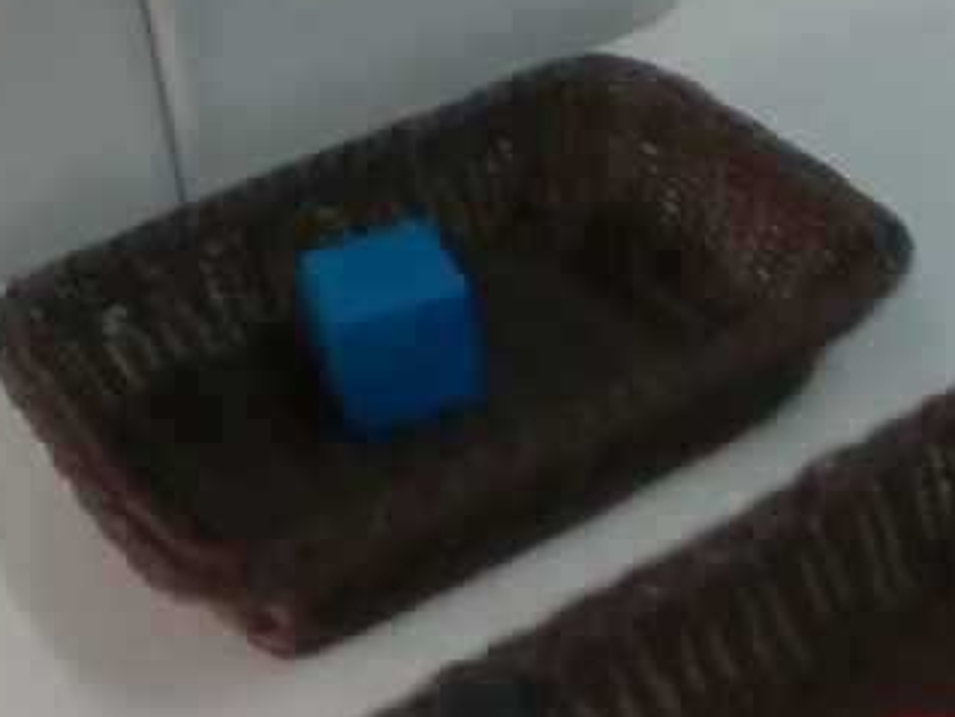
<question>If a label said the wicker basket near (664, 263) is longer than the blue cube near (387, 296), would the label be inaccurate?</question>
<answer>no</answer>
<question>Which of the wicker basket near (664, 263) or the blue cube near (387, 296) could be photographed in full against the smaller backdrop?</question>
<answer>the blue cube</answer>
<question>When the wicker basket near (664, 263) is dragged toward the photo's centre, which side of it trails, right or left?</question>
<answer>right</answer>
